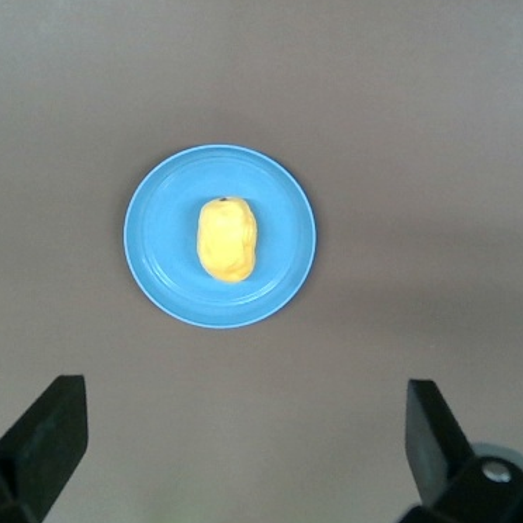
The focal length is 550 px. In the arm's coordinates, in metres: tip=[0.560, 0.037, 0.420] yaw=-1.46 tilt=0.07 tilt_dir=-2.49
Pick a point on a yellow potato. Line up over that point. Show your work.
Yellow potato: pixel (225, 235)
Where the gripper would land: (259, 181)
Gap right in the image ≈ -0.034 m
Gap up in the image ≈ -0.047 m
Image right, in the arm's axes = (cos(yaw), sin(yaw)) = (cos(-1.46), sin(-1.46)) = (0.111, -0.994)
Image up, in the arm's axes = (-sin(yaw), cos(yaw)) = (0.994, 0.111)
Move = gap right × image right + gap up × image up = -0.034 × (0.111, -0.994) + (-0.047) × (0.994, 0.111) = (-0.050, 0.029) m
New position = tip + move = (0.560, 0.037) + (-0.050, 0.029) = (0.510, 0.066) m
Distance to move = √((-0.050)² + 0.029²) = 0.058 m
Lined up already (within 0.02 m)? 0.058 ≥ 0.02, so no
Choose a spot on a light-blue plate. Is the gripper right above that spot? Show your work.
Light-blue plate: pixel (194, 176)
Where the gripper would land: (259, 181)
Gap right in the image ≈ -0.069 m
Gap up in the image ≈ 0.006 m
Image right, in the arm's axes = (cos(yaw), sin(yaw)) = (cos(-1.46), sin(-1.46)) = (0.111, -0.994)
Image up, in the arm's axes = (-sin(yaw), cos(yaw)) = (0.994, 0.111)
Move = gap right × image right + gap up × image up = -0.069 × (0.111, -0.994) + 0.006 × (0.994, 0.111) = (-0.002, 0.069) m
New position = tip + move = (0.560, 0.037) + (-0.002, 0.069) = (0.558, 0.106) m
Distance to move = √((-0.002)² + 0.069²) = 0.069 m
Lined up (within 0.02 m)? 0.069 ≥ 0.02, so no
